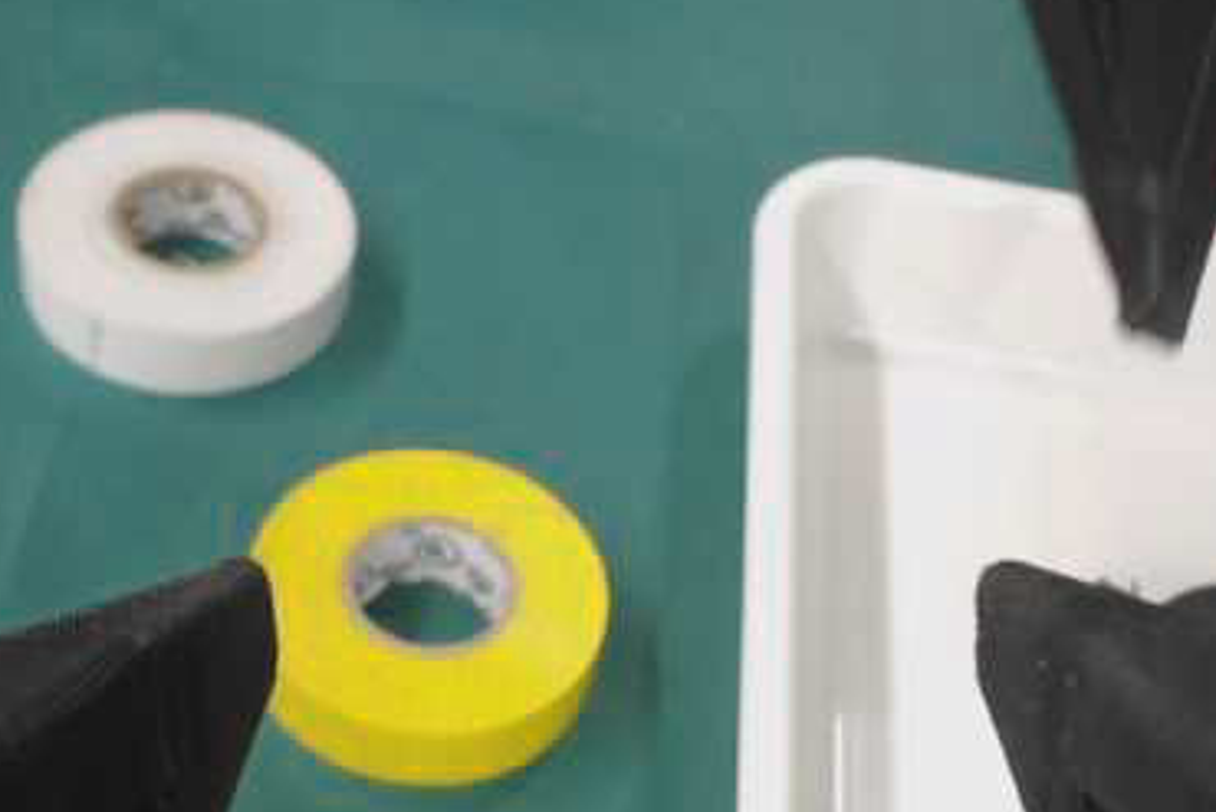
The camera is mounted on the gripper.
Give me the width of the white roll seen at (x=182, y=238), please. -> Approximately 0.072 m.
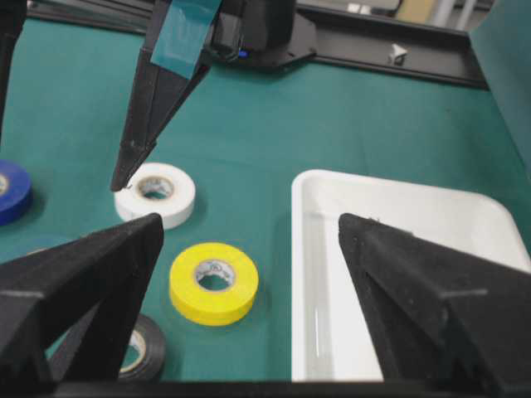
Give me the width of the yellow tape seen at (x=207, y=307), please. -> Approximately 0.072 m.
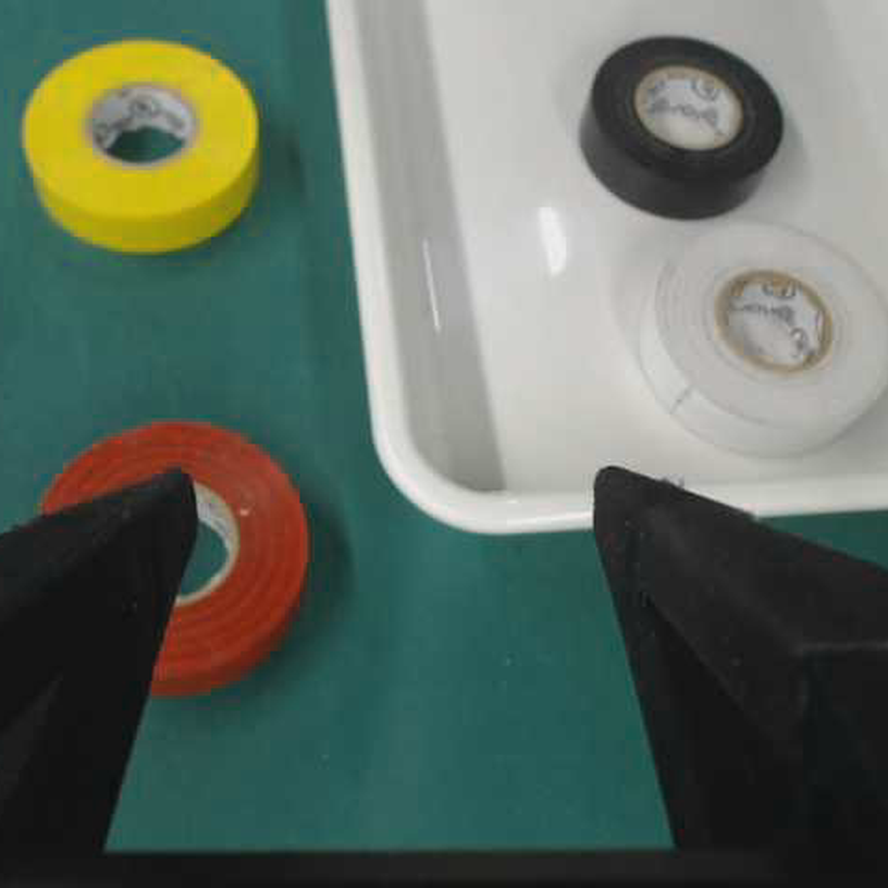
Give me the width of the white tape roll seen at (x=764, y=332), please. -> Approximately 0.073 m.
